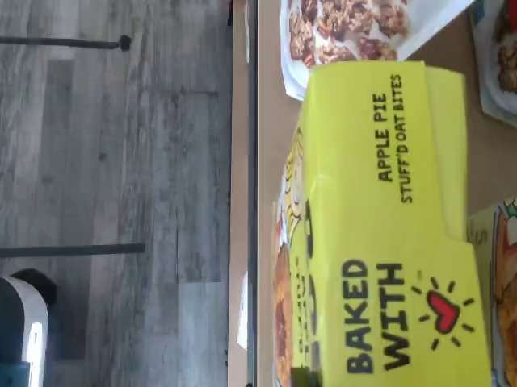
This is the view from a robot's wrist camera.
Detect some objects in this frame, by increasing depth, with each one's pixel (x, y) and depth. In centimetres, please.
1. food box: [313, 33]; 26.1 cm
2. white granola package: [495, 42]; 30.5 cm
3. black metal chair leg: [102, 249]; 98.3 cm
4. black metal chair leg: [124, 42]; 110.7 cm

